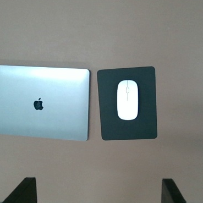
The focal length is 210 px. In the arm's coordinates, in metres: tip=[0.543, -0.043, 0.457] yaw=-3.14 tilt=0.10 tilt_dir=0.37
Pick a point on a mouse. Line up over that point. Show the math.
Mouse: pixel (126, 100)
Where the gripper would land: (123, 111)
Offset right in the image ≈ 0.009 m
Offset up in the image ≈ 0.031 m
Image right, in the arm's axes = (cos(yaw), sin(yaw)) = (cos(-3.14), sin(-3.14)) = (-1.000, -0.002)
Image up, in the arm's axes = (-sin(yaw), cos(yaw)) = (0.002, -1.000)
Move = offset right · image right + offset up · image up = 0.009 · (-1.000, -0.002) + 0.031 · (0.002, -1.000) = (-0.009, -0.031) m
Target = tip + move = (0.543, -0.043) + (-0.009, -0.031) = (0.534, -0.074) m
Distance to move = √((-0.009)² + (-0.031)²) = 0.032 m
Already lined up (within 0.02 m)? 0.032 ≥ 0.02, so no
